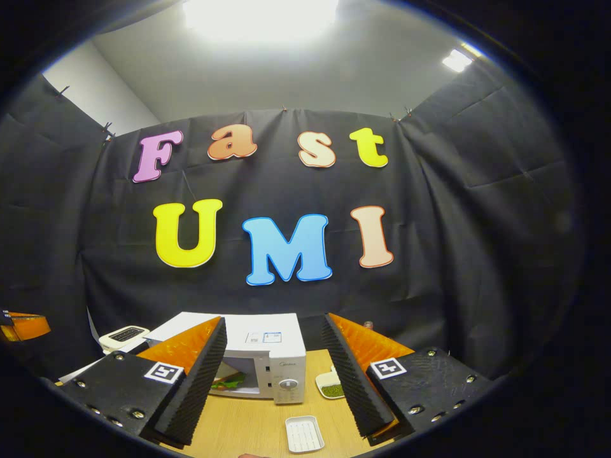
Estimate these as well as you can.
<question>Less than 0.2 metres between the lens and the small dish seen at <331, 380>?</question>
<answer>No.</answer>
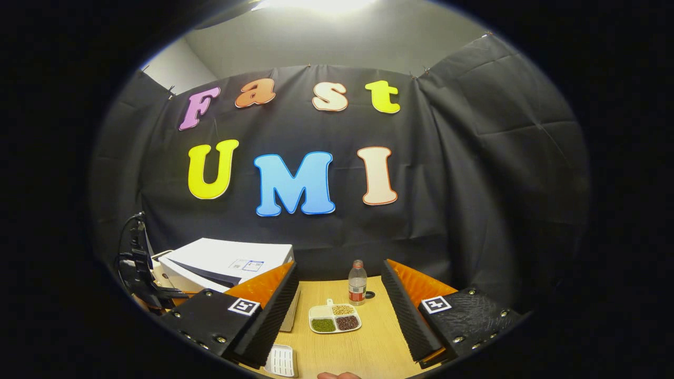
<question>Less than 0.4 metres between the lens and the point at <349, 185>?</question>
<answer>No.</answer>
